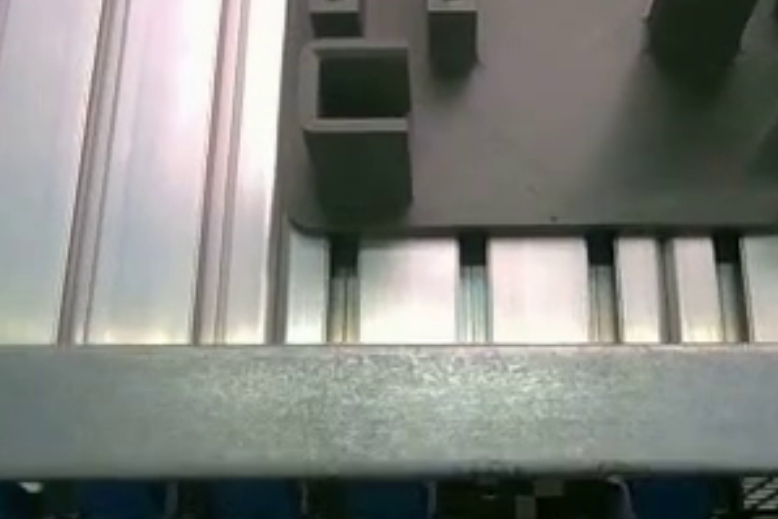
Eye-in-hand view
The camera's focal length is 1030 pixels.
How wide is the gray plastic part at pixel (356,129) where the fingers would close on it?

roughly 0.030 m

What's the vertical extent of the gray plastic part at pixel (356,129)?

roughly 0.047 m

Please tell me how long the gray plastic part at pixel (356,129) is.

roughly 0.050 m

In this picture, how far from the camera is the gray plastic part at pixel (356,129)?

roughly 0.279 m

